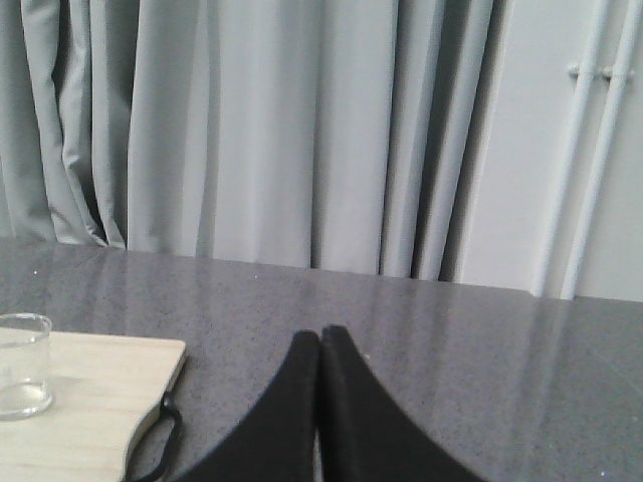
straight-line distance the surface at [83, 306] to the surface at [534, 278] (millimeters): 643
straight-line distance the surface at [428, 223] to the surface at [116, 326] (millimeters): 476
straight-line distance the surface at [297, 325] to the surface at [358, 49] (millimeters): 412
more remote of the surface at [358, 49] and the surface at [116, 326]: surface at [358, 49]
the surface at [83, 306] z-depth (millimeters): 572
sensor-to-surface at [428, 223] distance (millimeters): 782
closer to viewer the surface at [313, 417] vs the surface at [297, 325]: surface at [313, 417]
